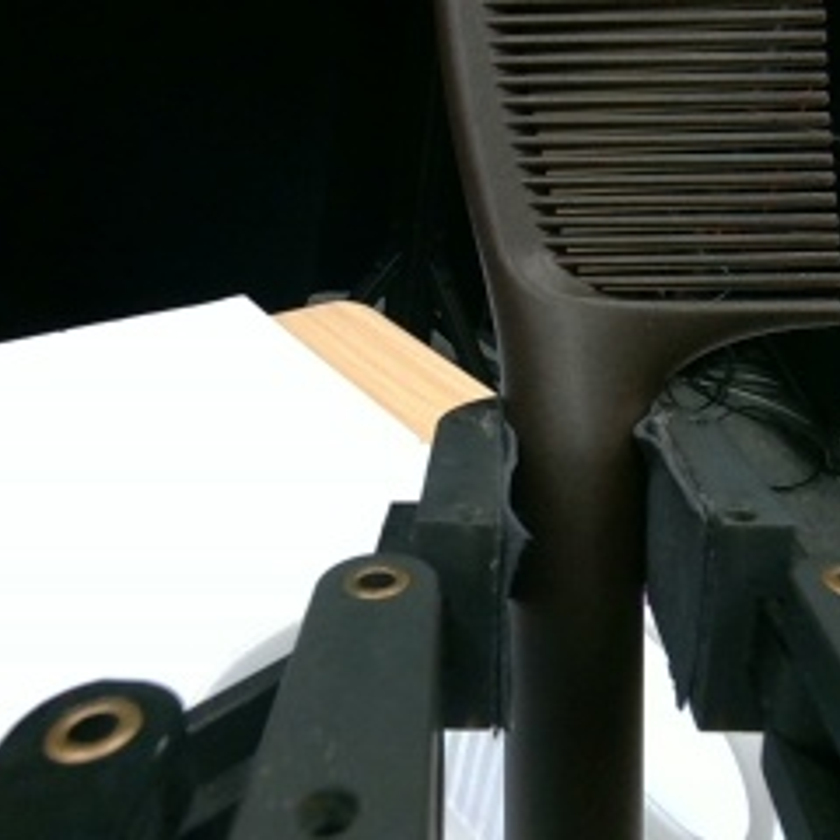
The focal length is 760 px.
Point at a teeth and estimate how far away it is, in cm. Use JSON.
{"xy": [666, 99], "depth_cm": 9.8}
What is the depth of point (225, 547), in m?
0.340
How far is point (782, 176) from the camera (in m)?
0.099
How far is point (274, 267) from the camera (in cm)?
94.9
